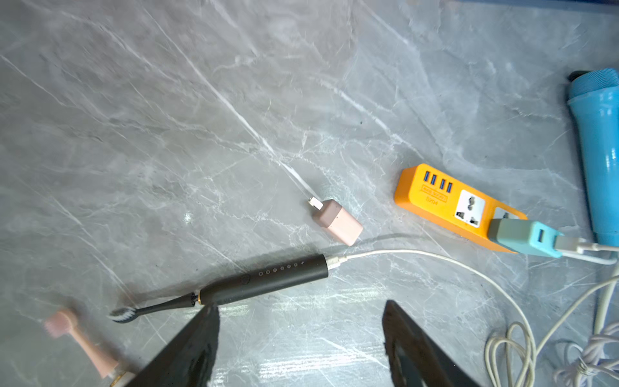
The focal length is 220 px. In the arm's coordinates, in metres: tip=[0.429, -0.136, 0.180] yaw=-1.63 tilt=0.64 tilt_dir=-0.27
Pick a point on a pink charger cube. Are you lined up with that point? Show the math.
Pink charger cube: at (338, 222)
Where the gripper would land, going straight down: (282, 259)
Error right in the picture ≈ 0.056 m
Error up in the picture ≈ 0.038 m
Picture right, in the arm's axes = (cos(yaw), sin(yaw)) = (cos(-1.63), sin(-1.63)) = (-0.059, -0.998)
Picture up, in the arm's axes = (-sin(yaw), cos(yaw)) = (0.998, -0.059)
Move = error right × picture right + error up × picture up = 0.056 × (-0.059, -0.998) + 0.038 × (0.998, -0.059) = (0.035, -0.058) m
Target = tip + move = (0.429, -0.136) + (0.035, -0.058) = (0.464, -0.194) m
Length of the move = √(0.035² + (-0.058)²) = 0.068 m
Lined up (within 0.02 m)? 0.068 ≥ 0.02, so no
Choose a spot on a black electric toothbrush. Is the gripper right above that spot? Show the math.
Black electric toothbrush: at (268, 279)
Where the gripper would land, going straight down: (282, 259)
Error right in the picture ≈ -0.016 m
Error up in the picture ≈ -0.016 m
Picture right, in the arm's axes = (cos(yaw), sin(yaw)) = (cos(-1.63), sin(-1.63)) = (-0.059, -0.998)
Picture up, in the arm's axes = (-sin(yaw), cos(yaw)) = (0.998, -0.059)
Move = error right × picture right + error up × picture up = -0.016 × (-0.059, -0.998) + (-0.016) × (0.998, -0.059) = (-0.015, 0.017) m
Target = tip + move = (0.429, -0.136) + (-0.015, 0.017) = (0.414, -0.119) m
Length of the move = √((-0.015)² + 0.017²) = 0.023 m
Lined up (within 0.02 m)? 0.023 ≥ 0.02, so no
